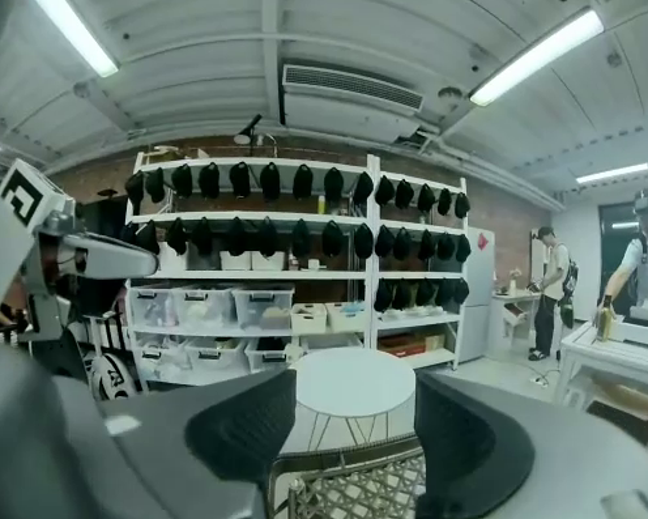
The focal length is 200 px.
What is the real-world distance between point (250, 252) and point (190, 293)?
0.533 metres

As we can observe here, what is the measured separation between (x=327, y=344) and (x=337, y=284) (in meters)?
0.747

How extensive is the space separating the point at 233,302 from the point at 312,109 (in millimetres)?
1895

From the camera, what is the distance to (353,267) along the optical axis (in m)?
2.131

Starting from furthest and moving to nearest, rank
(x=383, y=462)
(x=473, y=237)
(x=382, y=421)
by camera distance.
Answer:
(x=473, y=237) > (x=382, y=421) > (x=383, y=462)

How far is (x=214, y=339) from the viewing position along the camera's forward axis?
67.47 inches

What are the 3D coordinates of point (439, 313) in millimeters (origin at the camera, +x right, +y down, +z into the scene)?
(1136, 519, 1701)

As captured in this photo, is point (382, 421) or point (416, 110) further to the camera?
point (416, 110)

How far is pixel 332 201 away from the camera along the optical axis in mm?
1514

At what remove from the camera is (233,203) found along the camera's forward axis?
6.704 ft

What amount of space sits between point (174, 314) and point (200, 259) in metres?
0.469

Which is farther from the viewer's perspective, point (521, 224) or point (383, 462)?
point (521, 224)

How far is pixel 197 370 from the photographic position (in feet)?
4.405

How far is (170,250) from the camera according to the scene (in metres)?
1.376

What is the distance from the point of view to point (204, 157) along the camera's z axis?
1538 millimetres

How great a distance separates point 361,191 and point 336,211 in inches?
14.53

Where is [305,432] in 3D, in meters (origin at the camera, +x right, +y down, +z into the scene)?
(-0.163, 1.116, 1.031)

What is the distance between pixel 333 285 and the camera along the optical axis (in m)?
2.141

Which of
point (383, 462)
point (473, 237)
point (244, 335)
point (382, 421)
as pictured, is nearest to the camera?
point (383, 462)

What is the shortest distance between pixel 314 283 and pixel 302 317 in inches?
31.61

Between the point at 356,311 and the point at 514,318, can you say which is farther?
the point at 514,318

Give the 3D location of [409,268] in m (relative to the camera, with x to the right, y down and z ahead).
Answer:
(0.996, 0.096, 2.175)

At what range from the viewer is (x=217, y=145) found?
208.0 centimetres
